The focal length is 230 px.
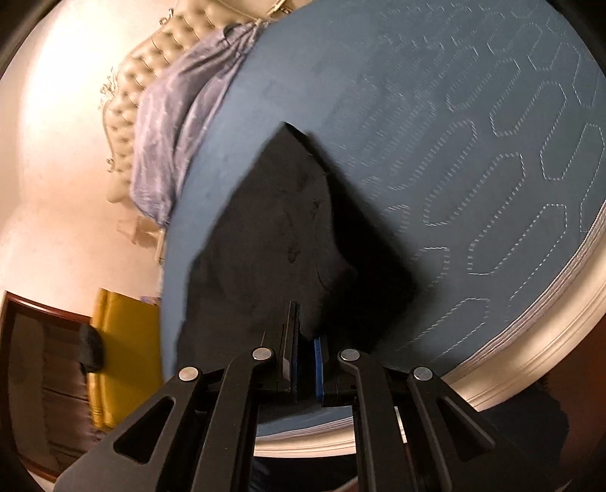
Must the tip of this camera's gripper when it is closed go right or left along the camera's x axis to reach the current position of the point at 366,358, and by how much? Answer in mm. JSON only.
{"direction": "right", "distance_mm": 21}

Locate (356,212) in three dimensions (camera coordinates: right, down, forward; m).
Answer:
(0.037, -0.027, 0.162)

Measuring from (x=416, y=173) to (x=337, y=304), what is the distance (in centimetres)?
9.3

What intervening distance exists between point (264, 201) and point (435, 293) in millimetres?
182

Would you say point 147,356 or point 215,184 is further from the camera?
point 147,356

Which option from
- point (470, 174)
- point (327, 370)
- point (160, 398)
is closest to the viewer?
point (160, 398)

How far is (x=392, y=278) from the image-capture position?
0.130 m

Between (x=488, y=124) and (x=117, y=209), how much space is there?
2.843 meters

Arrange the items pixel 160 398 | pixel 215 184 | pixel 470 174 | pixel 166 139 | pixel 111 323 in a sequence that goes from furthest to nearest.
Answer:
pixel 166 139 → pixel 111 323 → pixel 215 184 → pixel 470 174 → pixel 160 398

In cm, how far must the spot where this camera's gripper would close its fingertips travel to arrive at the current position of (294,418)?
11.9

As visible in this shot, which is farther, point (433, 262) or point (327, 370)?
point (433, 262)

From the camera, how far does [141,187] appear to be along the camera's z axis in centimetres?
140.6

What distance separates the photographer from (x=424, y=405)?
0.052 meters

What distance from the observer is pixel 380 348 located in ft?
0.413

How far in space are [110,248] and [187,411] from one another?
8.812 ft

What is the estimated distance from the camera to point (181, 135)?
1.137 m

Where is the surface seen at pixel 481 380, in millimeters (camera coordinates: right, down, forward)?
(88, 64, 78)

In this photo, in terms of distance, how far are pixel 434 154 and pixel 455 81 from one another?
6.6cm

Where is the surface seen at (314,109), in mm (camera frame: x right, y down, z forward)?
(11, -166, 240)

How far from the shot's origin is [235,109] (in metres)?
0.624

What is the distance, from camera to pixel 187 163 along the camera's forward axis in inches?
49.57

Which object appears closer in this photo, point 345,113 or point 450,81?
point 450,81

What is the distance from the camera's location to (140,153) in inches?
47.26

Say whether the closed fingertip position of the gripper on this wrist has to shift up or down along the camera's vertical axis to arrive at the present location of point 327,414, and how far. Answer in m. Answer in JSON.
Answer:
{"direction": "down", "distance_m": 0.086}

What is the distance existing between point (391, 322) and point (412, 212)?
0.215ft

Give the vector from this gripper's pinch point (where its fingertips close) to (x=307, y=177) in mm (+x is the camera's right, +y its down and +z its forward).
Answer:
(1, -99, 65)

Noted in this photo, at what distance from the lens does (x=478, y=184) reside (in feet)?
0.313
